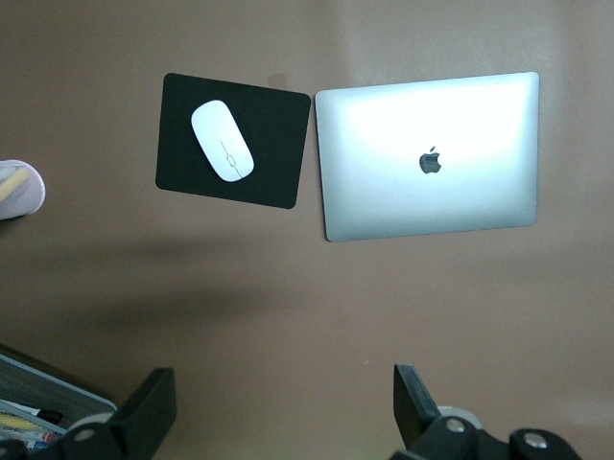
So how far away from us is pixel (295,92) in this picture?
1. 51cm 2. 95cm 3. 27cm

1.

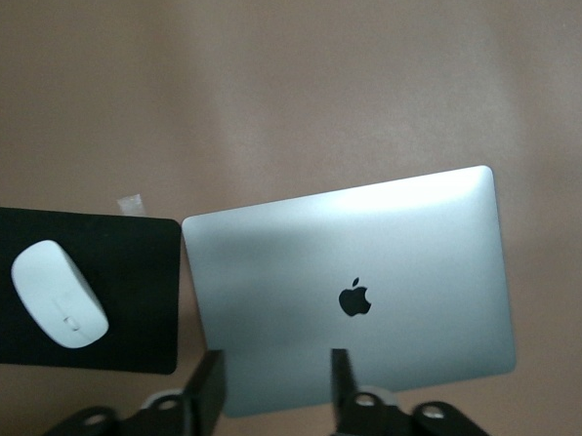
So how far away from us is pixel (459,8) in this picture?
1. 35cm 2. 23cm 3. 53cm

1.

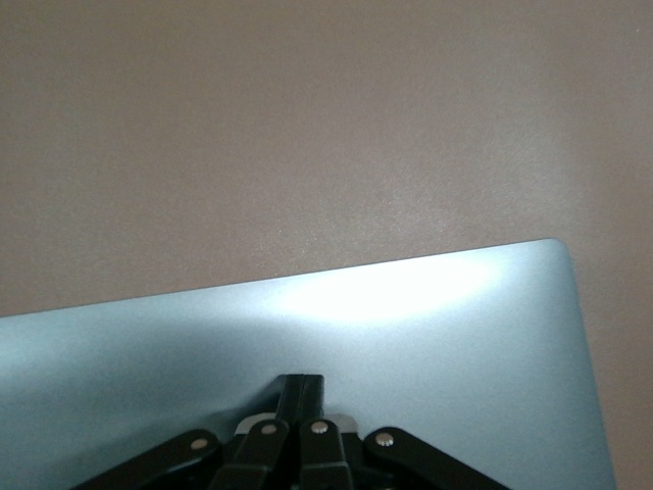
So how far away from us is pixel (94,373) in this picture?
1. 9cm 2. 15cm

2.

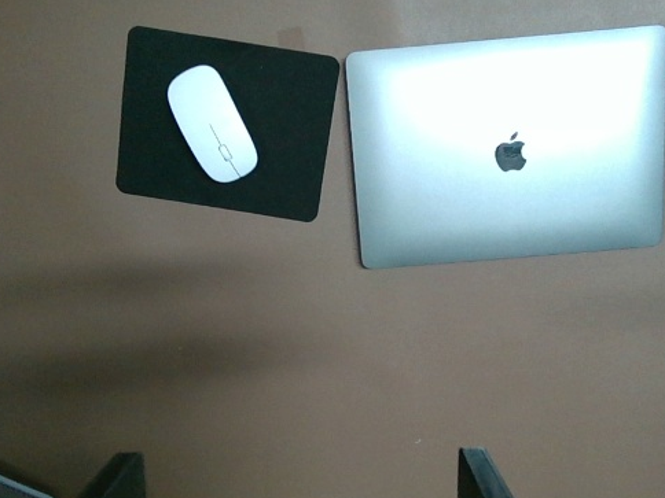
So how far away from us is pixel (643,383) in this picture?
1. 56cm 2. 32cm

1.

